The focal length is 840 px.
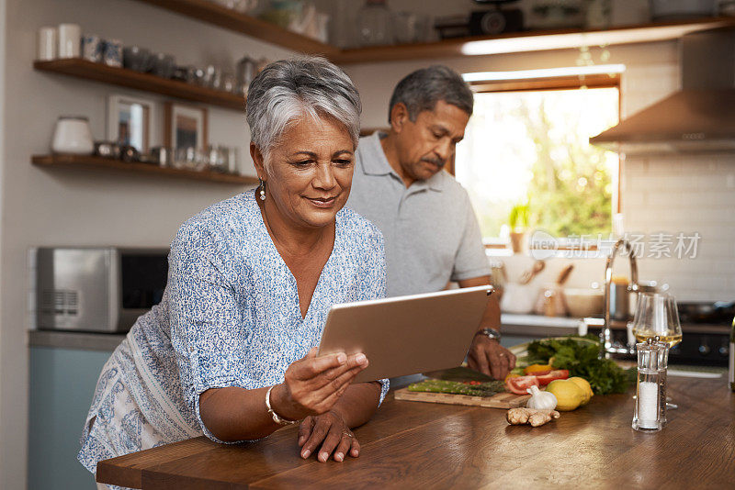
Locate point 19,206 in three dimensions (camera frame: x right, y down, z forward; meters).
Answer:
(-1.39, -0.15, 3.36)

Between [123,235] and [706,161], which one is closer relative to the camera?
[123,235]

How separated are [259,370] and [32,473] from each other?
89.3 inches

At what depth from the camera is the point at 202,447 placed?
152 cm

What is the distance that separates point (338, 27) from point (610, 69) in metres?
1.78

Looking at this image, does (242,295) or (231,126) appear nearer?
(242,295)

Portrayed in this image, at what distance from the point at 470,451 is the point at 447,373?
71 centimetres

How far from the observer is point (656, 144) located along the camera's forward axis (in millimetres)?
4441

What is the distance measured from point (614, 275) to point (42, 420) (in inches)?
125

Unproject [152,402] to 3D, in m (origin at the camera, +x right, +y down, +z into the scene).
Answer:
(-0.47, 0.34, 1.84)

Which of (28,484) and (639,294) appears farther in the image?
(28,484)

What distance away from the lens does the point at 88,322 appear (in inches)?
134

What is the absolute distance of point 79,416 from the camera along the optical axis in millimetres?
3406

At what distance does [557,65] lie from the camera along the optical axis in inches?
195

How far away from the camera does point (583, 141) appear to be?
517 cm

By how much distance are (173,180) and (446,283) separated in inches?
75.5

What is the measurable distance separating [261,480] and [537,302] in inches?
145

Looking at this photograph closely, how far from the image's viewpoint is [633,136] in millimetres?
4297

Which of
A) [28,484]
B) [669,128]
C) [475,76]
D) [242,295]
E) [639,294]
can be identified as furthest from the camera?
[475,76]

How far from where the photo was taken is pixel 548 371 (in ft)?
7.15

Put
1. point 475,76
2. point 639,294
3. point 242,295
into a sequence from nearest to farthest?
point 242,295 < point 639,294 < point 475,76

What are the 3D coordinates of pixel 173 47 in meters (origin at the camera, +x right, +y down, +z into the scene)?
(-0.96, -0.98, 4.17)

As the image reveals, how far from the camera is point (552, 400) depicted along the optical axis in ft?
6.19
